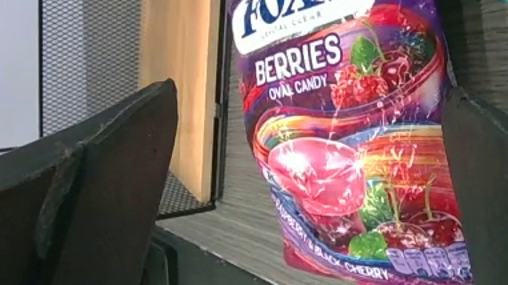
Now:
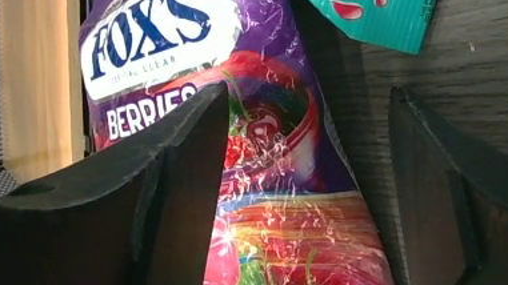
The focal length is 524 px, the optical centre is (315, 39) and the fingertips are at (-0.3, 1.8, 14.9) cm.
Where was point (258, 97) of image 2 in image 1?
[393, 41]
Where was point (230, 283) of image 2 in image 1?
[355, 205]
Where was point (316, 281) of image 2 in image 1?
[433, 204]
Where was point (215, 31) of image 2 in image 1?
out of view
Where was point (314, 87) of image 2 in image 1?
[441, 35]
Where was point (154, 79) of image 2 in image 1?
[301, 31]
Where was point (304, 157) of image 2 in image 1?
[430, 93]
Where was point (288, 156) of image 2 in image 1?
[416, 92]
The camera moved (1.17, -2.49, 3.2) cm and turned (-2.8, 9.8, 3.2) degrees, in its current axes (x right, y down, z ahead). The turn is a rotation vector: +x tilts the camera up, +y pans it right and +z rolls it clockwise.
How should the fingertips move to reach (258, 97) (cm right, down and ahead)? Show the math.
Match in image 1: (393, 41)
Lens distortion: small
Without the rotation = (393, 41) rotated by (2.8, -9.8, -3.2) degrees = (302, 14)
Parallax in y = 14 - 97 = -83 px
Pixels from centre = 14 - 39 = -25 px
Depth = (focal length × move down - pixels from centre × move ahead) / parallax = (524 × (-2.49) - (-25) × 3.2) / (-83) = (-1304.76 - (-80)) / (-83) = -1224.76 / (-83) = 14.8 cm
Right of the camera = (x - centre x) × depth / focal length = (258 - 315) × 14.8 / 524 = -1.6 cm
Down from the camera = (y - centre y) × depth / focal length = (97 - 39) × 14.8 / 524 = 1.6 cm
Offset = (right, down, depth) - fingertips = (-1.6, 1.6, 14.8) - (-0.3, 1.8, 14.9) = (-1.3, -0.2, -0.1) cm
Between the fingers? yes
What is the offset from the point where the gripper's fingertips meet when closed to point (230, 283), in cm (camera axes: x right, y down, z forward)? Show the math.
Match in image 1: (355, 205)
Lens distortion: small
Without the rotation = (355, 205) rotated by (2.8, -9.8, -3.2) degrees = (274, 177)
Parallax in y = 177 - 283 = -106 px
Pixels from centre = 177 - 39 = 138 px
Depth = (focal length × move down - pixels from centre × move ahead) / parallax = (524 × (-2.49) - 138 × 3.2) / (-106) = (-1304.76 - 441.6) / (-106) = -1746.36 / (-106) = 16.5 cm
Right of the camera = (x - centre x) × depth / focal length = (230 - 315) × 16.5 / 524 = -2.7 cm
Down from the camera = (y - centre y) × depth / focal length = (283 - 39) × 16.5 / 524 = 7.7 cm
Offset = (right, down, depth) - fingertips = (-2.7, 7.7, 16.5) - (-0.3, 1.8, 14.9) = (-2.4, 5.9, 1.6) cm
Between the fingers? no
